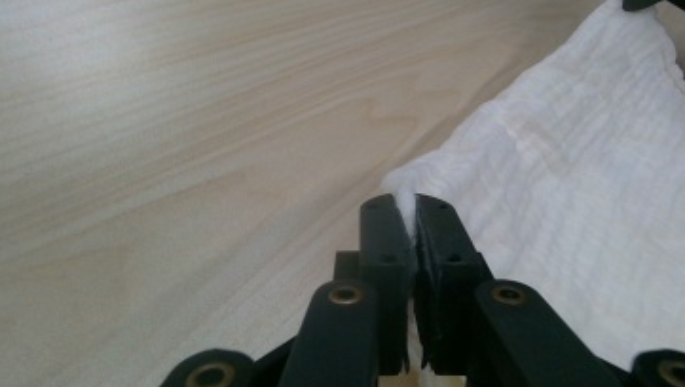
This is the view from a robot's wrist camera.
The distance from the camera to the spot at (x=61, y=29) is 17.7 cm.
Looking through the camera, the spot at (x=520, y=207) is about 17.3 cm away.
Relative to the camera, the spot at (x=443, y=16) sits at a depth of 27.2 cm.
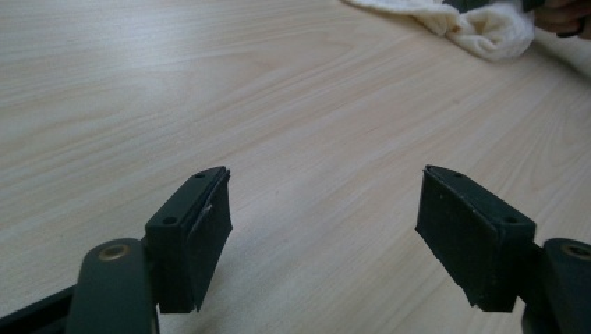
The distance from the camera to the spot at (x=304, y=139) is 17.6 cm.
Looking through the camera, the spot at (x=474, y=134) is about 22.2 cm away.
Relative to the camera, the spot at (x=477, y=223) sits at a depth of 7.1 cm.
